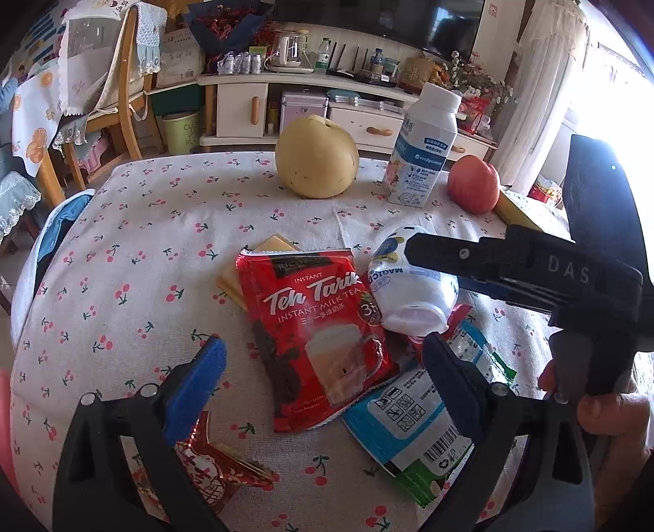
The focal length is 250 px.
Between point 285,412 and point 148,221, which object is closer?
point 285,412

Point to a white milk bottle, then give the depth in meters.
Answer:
(425, 151), 0.210 meters

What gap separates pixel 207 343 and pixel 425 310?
105 mm

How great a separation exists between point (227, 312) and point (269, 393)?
2.29 inches

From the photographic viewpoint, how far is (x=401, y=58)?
1.063m

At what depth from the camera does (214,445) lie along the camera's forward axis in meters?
0.087

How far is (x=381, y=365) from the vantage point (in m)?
0.124

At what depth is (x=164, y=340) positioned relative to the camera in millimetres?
127

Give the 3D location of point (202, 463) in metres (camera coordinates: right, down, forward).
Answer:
(-0.053, 0.086, 0.076)

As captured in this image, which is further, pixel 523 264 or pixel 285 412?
pixel 285 412

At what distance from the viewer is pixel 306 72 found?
958 millimetres

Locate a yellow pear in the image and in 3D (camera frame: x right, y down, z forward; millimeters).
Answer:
(316, 157), at (-5, -93, 198)

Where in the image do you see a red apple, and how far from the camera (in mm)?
[474,184], 252 mm

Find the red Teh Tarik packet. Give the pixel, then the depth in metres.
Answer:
(322, 327), 0.126 metres

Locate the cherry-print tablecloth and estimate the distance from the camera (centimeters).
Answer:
[135, 254], 16.3 centimeters

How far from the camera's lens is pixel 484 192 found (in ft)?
0.825

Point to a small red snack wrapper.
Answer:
(208,470)

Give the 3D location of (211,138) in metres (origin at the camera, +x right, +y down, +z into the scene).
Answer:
(-0.560, -0.651, 1.053)

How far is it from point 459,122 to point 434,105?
4.676 feet

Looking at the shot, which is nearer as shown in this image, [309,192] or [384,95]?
[309,192]

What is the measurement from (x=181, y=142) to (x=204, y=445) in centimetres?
141.9

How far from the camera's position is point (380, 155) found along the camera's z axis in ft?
4.408

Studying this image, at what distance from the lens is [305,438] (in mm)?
107
